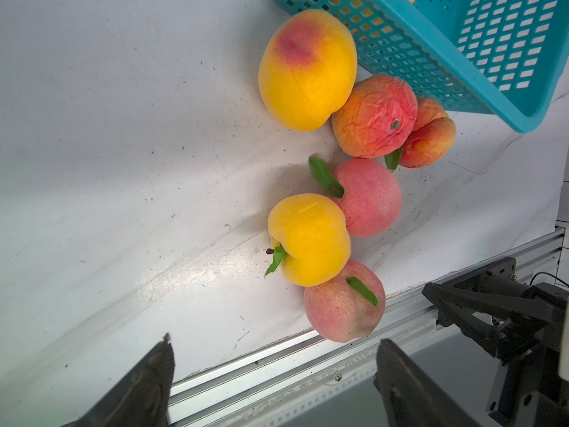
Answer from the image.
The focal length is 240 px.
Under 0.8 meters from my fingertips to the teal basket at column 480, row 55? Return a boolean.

True

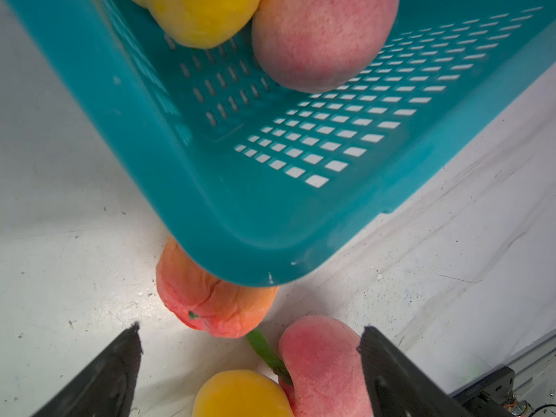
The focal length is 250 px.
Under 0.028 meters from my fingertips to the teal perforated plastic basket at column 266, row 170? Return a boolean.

False

